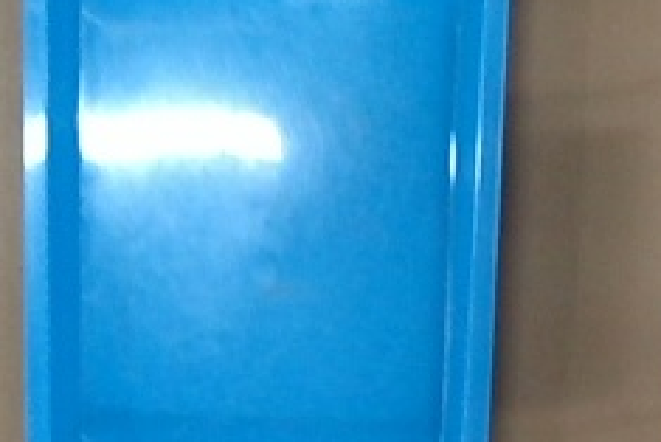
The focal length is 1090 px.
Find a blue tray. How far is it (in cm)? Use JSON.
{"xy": [265, 85], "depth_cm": 62.0}
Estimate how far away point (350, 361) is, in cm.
64.1
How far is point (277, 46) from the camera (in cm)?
61.7
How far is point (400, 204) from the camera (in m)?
0.627
